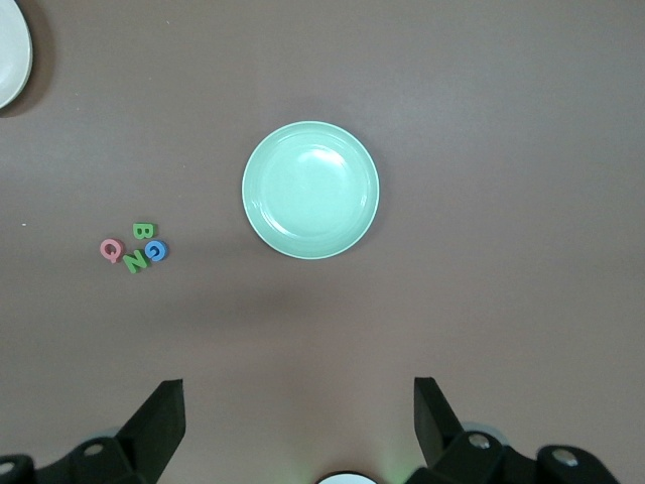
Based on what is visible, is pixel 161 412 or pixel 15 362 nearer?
pixel 161 412

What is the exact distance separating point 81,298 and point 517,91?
74.2 centimetres

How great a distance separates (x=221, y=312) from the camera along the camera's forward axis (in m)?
0.62

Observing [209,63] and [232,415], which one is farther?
[232,415]

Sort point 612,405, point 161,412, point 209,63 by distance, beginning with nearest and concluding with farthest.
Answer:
point 161,412
point 209,63
point 612,405

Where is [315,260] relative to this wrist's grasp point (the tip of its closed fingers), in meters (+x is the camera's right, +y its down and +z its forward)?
(-0.003, -0.033, 0.442)

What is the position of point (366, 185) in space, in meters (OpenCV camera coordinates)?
(0.061, -0.086, 0.574)

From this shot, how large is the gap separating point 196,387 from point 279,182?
37.0cm

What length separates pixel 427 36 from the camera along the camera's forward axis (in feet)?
1.79

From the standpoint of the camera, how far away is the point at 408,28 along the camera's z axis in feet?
1.78

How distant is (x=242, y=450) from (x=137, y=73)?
62.8 centimetres

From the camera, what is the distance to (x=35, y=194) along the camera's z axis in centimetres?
59.8

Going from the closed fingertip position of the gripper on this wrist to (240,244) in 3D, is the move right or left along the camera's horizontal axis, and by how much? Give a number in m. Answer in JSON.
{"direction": "left", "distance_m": 0.120}

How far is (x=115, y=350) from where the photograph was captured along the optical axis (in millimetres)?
640

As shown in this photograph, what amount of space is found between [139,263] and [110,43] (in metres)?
0.32

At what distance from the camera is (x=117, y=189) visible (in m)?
0.59

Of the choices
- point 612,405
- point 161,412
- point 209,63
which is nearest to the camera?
point 161,412

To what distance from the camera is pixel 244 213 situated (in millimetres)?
595

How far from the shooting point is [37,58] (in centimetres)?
56.3

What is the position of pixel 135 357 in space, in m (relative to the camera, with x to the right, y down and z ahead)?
(-0.313, 0.189, 0.642)

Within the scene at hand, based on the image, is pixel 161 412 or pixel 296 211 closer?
pixel 161 412

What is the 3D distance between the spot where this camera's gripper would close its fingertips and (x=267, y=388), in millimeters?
523

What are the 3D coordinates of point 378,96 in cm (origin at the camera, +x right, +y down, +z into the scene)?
(7.7, -21.2, 56.1)

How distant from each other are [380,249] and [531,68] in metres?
0.34

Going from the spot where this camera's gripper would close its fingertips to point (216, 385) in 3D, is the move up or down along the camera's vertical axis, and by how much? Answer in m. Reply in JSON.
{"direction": "down", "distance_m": 0.177}

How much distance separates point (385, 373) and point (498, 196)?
13.03 inches

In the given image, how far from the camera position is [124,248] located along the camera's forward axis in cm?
60.9
